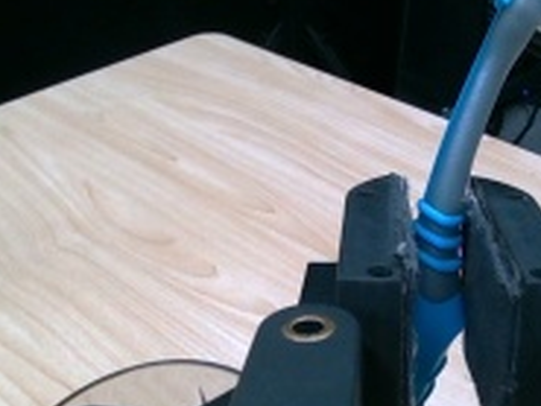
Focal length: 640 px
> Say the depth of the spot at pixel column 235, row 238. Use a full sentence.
From the viewpoint of this photo, the spot at pixel column 235, row 238 is 39.9 cm away.
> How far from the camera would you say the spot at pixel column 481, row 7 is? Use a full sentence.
In camera coordinates, the spot at pixel column 481, row 7 has a depth of 148.3 cm.
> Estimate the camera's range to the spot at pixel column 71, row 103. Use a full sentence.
The estimated depth of the spot at pixel column 71, row 103 from the camera is 55.9 cm.
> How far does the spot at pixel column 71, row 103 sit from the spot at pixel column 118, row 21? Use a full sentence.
The distance separating the spot at pixel column 118, row 21 and the spot at pixel column 71, row 103 is roughly 66.4 cm.
